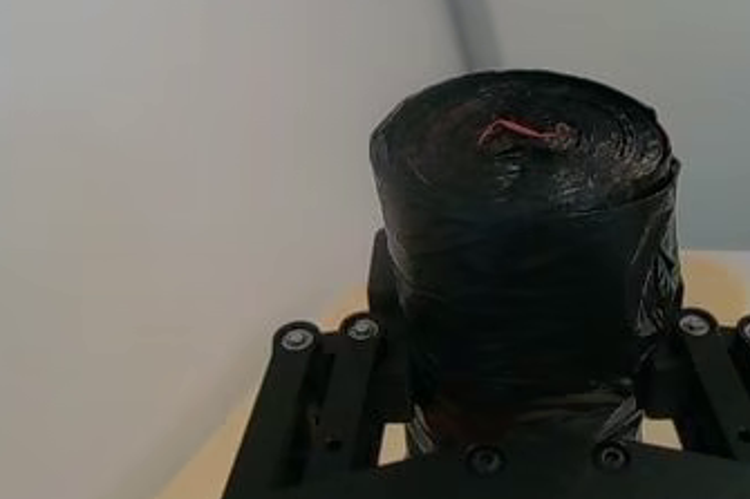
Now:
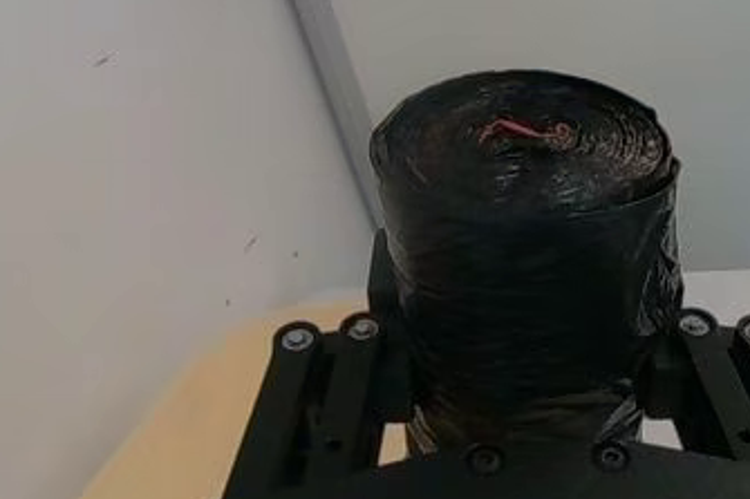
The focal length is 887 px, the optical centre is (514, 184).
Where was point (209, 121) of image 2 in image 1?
[371, 83]
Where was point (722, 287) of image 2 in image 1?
out of view
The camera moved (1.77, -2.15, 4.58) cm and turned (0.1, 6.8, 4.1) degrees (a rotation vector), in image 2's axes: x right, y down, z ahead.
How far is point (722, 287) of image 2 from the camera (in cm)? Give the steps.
In image 1: out of view, so can't triangulate
Depth by eye ≈ 55.4 cm
